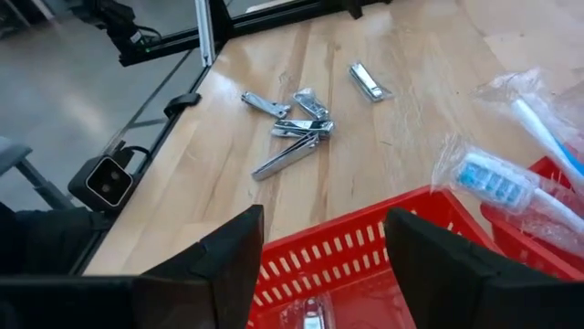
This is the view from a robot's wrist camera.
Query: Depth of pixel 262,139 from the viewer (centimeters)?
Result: 34.5 cm
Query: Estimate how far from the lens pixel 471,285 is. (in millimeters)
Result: 61 mm
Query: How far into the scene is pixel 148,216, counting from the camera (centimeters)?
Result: 30.8 cm
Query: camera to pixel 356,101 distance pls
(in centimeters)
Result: 34.5 cm
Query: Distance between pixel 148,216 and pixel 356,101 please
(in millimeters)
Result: 260 mm
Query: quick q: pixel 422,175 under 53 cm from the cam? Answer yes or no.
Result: yes
